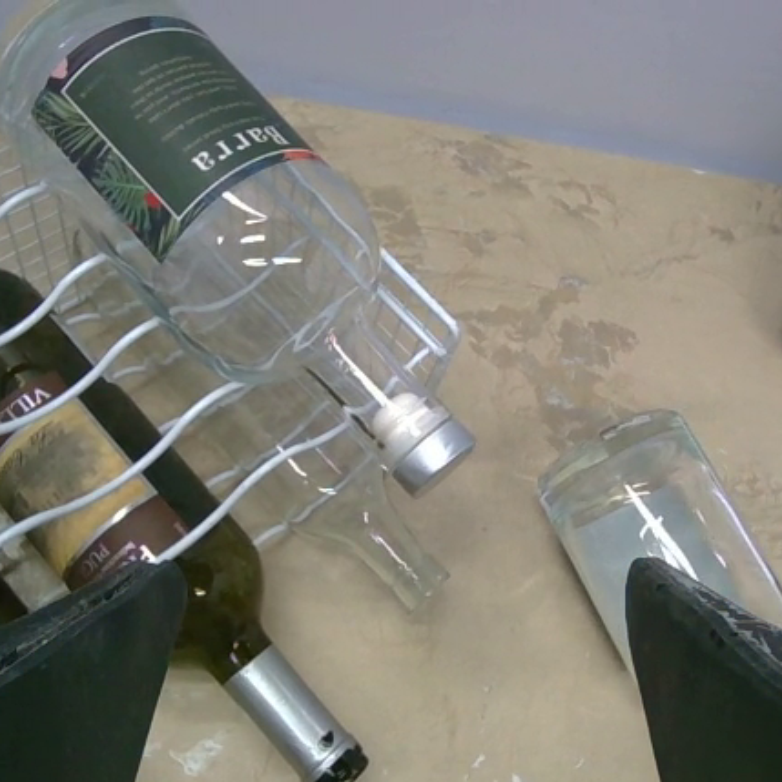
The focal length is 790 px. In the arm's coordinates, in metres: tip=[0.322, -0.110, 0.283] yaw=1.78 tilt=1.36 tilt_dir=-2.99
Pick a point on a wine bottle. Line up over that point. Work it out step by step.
Wine bottle: at (77, 447)
Going straight down, the gripper lands at: (289, 754)
Offset right in the picture ~ -0.104 m
Offset up in the picture ~ 0.114 m
Picture right, in the arm's axes = (cos(yaw), sin(yaw)) = (cos(1.78), sin(1.78)) = (-0.208, 0.978)
Picture up, in the arm's axes = (-sin(yaw), cos(yaw)) = (-0.978, -0.208)
Move = offset right * picture right + offset up * picture up = -0.104 * (-0.208, 0.978) + 0.114 * (-0.978, -0.208) = (-0.090, -0.125) m
Goal = tip + move = (0.322, -0.110) + (-0.090, -0.125) = (0.232, -0.235) m
Distance to move = sqrt((-0.090)**2 + (-0.125)**2) = 0.154 m
Already lined up (within 0.02 m)? 0.154 >= 0.02, so no
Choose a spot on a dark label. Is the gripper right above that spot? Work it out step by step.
Dark label: at (168, 128)
Going straight down, the gripper lands at: (289, 754)
Offset right in the picture ~ -0.075 m
Offset up in the picture ~ 0.183 m
Picture right, in the arm's axes = (cos(yaw), sin(yaw)) = (cos(1.78), sin(1.78)) = (-0.208, 0.978)
Picture up, in the arm's axes = (-sin(yaw), cos(yaw)) = (-0.978, -0.208)
Move = offset right * picture right + offset up * picture up = -0.075 * (-0.208, 0.978) + 0.183 * (-0.978, -0.208) = (-0.163, -0.111) m
Goal = tip + move = (0.322, -0.110) + (-0.163, -0.111) = (0.159, -0.221) m
Distance to move = sqrt((-0.163)**2 + (-0.111)**2) = 0.197 m
Lined up (within 0.02 m)? 0.197 >= 0.02, so no
